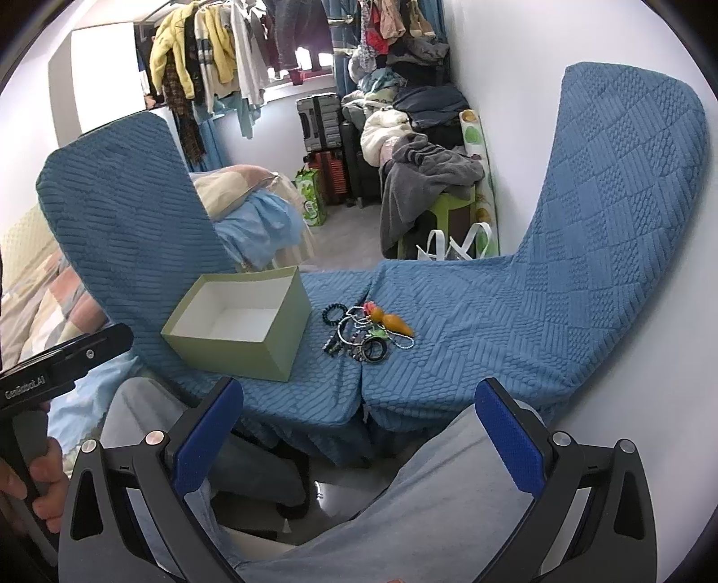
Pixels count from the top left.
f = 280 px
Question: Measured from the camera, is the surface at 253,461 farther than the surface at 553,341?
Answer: yes

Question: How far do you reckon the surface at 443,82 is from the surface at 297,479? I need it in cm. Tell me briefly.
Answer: Roughly 190.7 centimeters in a straight line.

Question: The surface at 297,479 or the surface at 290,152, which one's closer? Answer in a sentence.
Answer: It's the surface at 297,479.

